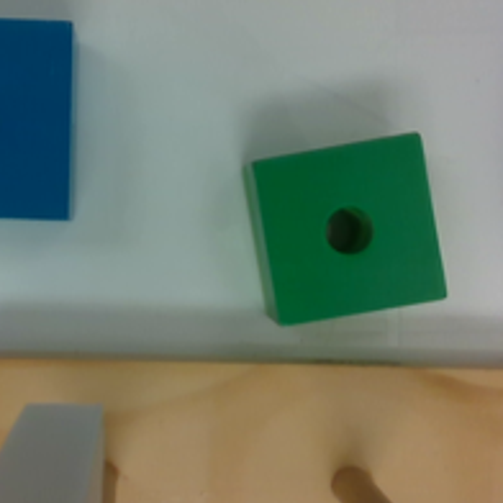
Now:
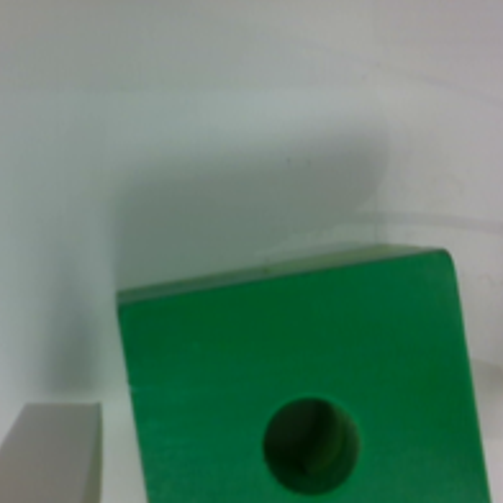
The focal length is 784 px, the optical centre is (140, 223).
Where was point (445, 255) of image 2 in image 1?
[417, 135]
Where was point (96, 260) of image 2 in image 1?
[231, 150]
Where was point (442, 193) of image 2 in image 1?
[421, 112]
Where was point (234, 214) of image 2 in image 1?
[306, 124]
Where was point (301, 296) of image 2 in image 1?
[344, 156]
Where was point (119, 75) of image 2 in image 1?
[243, 50]
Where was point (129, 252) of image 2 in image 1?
[249, 146]
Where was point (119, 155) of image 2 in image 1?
[243, 93]
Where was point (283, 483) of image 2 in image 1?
[335, 250]
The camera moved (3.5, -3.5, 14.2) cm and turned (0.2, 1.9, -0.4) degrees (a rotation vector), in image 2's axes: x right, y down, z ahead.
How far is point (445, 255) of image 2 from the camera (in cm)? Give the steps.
In image 1: (417, 135)
Lens distortion: small
Corrected for the turn = (417, 135) rotated by (-0.2, -1.9, 0.4) degrees = (389, 141)
Disparity in y = 141 - 255 = -114 px
Pixels from centre = 141 - 223 = -82 px
Depth = (focal length * move down - pixels from centre * move ahead) / disparity = (784 * (-3.5) - (-82) * 14.2) / (-114) = (-2744 - (-1164.4)) / (-114) = -1579.6 / (-114) = 13.9 cm
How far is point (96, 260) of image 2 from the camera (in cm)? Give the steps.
In image 1: (231, 150)
Lens distortion: small
Corrected for the turn = (231, 150) rotated by (-0.2, -1.9, 0.4) degrees = (205, 154)
Disparity in x = 205 - 96 = 109 px
Pixels from centre = 205 - 140 = 65 px
Depth = (focal length * move right - pixels from centre * move ahead) / disparity = (784 * 3.5 - 65 * 14.2) / 109 = (2744 - 923) / 109 = 1821 / 109 = 16.7 cm
